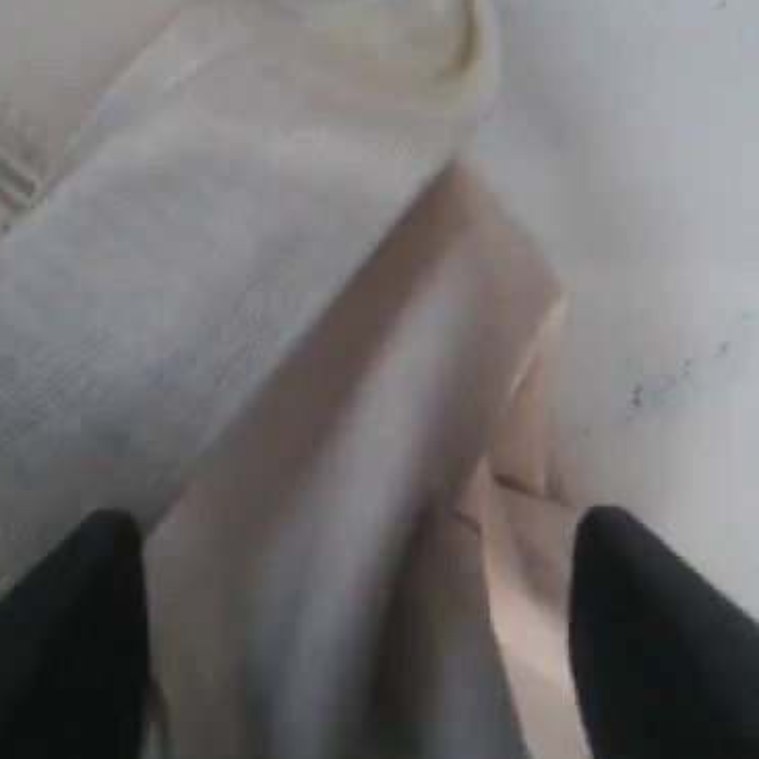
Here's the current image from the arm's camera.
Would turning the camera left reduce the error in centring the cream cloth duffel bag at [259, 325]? yes
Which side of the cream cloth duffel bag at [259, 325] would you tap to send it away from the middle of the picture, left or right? right
